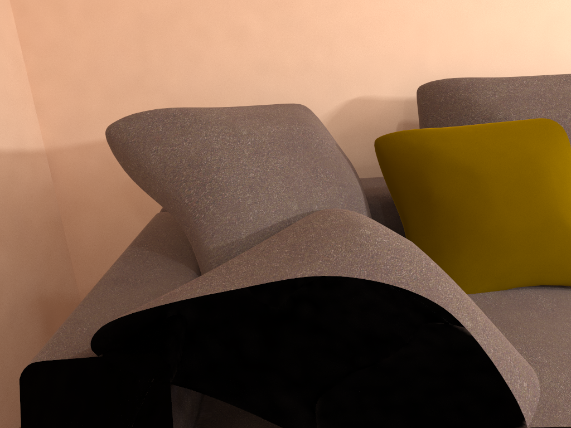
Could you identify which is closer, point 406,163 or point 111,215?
point 406,163

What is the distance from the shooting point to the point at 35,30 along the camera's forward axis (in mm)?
1901

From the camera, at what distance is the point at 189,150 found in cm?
117

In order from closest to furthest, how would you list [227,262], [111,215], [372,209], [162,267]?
[227,262], [162,267], [372,209], [111,215]

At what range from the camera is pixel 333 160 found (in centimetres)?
139

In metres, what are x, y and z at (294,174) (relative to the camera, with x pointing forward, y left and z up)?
(1.26, -0.02, 0.10)

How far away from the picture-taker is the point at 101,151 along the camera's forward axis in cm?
205

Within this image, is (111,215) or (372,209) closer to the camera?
(372,209)

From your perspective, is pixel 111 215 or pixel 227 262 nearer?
pixel 227 262

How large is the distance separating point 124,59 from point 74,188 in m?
0.59

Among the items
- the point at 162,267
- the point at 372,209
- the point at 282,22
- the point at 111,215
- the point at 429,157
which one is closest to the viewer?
the point at 162,267

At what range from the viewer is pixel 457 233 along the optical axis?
133 cm

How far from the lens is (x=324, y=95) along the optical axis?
1.94 metres

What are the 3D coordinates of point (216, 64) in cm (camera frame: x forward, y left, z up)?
(192, 27, 58)

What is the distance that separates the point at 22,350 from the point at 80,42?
46.7 inches

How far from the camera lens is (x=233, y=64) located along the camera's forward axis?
1.91 m

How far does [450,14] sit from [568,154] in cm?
72

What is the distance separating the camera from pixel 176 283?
1.11 m

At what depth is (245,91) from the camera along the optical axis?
1.95 meters

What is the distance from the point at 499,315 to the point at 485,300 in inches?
3.1

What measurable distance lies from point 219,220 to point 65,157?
1.24 meters

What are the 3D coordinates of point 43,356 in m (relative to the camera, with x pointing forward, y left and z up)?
(0.88, 0.43, -0.25)

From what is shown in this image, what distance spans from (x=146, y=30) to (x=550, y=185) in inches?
58.8
